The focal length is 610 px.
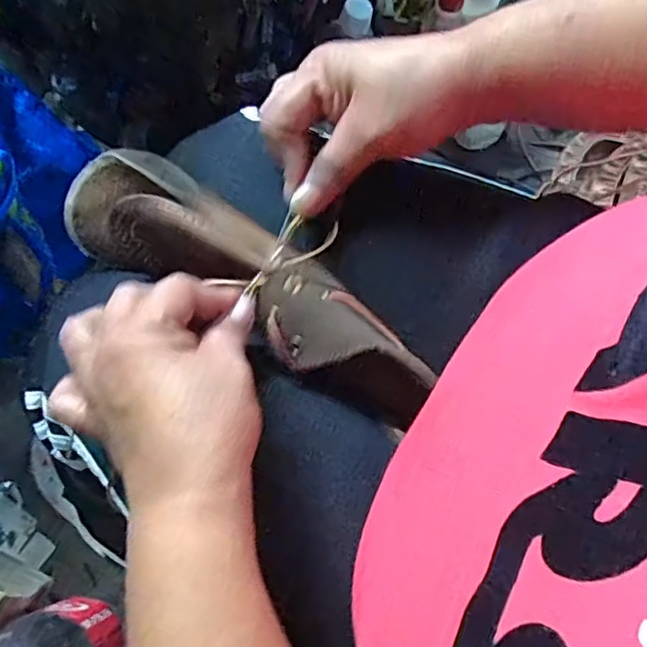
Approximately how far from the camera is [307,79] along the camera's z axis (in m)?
0.303

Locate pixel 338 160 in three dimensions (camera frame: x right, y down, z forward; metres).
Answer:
(0.008, -0.082, 0.308)

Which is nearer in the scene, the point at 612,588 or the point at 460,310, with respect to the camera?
the point at 612,588

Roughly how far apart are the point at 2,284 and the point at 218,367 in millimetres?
544

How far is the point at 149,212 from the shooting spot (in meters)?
0.316

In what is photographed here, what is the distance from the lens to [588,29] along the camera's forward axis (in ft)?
0.896

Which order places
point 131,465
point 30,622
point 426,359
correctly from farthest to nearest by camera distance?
point 30,622
point 426,359
point 131,465

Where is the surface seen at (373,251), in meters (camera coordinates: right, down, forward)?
(0.028, -0.040, 0.340)

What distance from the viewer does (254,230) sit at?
33.2 centimetres

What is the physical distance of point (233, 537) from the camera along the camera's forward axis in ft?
0.767

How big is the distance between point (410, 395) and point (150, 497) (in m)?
0.158

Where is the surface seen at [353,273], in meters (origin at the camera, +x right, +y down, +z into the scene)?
(0.017, -0.028, 0.341)

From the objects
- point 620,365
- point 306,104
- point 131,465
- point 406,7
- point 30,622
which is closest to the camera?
point 620,365

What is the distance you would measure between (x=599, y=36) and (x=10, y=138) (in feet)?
1.958

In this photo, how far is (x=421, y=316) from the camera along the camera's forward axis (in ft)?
1.114

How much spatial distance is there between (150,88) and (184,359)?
0.634 meters

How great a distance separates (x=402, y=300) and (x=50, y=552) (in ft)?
1.963

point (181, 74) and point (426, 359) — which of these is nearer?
point (426, 359)

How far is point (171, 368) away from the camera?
0.254m

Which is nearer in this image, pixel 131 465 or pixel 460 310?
pixel 131 465

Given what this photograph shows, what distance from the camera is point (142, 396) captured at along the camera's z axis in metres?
0.248

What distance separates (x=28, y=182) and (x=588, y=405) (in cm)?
63.4

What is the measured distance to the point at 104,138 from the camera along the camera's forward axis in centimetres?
84.1
